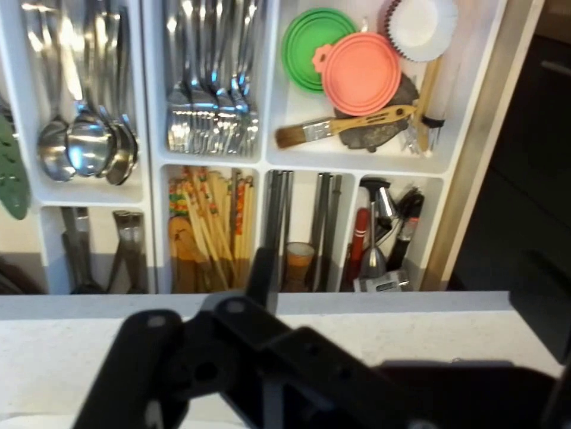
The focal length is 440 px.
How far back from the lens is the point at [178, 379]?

Around 4.4 in.

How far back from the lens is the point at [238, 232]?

Around 23.3 in.

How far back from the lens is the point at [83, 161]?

Around 19.7 in.

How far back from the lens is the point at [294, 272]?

Around 24.6 in.

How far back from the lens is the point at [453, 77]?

Around 20.1 in.

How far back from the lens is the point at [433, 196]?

Around 22.7 in.

